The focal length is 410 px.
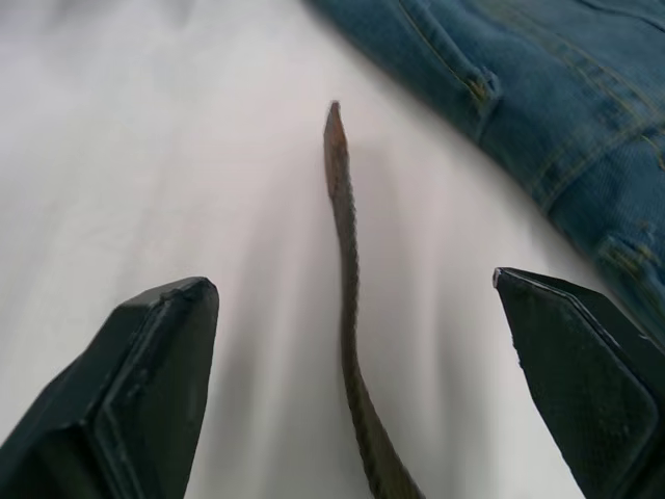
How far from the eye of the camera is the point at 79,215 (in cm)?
16.8

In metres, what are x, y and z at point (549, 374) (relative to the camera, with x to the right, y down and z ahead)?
(0.043, 0.025, 0.079)

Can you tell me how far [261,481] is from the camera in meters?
0.12

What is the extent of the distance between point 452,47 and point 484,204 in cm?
7.0

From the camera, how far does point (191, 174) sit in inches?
6.92

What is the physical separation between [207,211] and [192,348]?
0.10 m

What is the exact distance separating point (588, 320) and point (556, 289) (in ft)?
0.04

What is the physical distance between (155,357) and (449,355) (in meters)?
0.10

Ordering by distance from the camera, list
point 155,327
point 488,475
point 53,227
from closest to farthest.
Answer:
point 155,327 → point 488,475 → point 53,227

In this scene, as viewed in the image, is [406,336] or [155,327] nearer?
[155,327]

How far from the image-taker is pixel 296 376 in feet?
0.46

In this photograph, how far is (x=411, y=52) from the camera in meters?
0.19

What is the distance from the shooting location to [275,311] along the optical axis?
150 mm

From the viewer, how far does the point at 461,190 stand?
0.577ft

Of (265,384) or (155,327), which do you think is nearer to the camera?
(155,327)

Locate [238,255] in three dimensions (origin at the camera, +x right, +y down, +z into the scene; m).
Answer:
(-0.037, 0.004, 0.159)

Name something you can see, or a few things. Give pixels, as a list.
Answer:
- strap (343,238)

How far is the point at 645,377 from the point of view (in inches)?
2.20
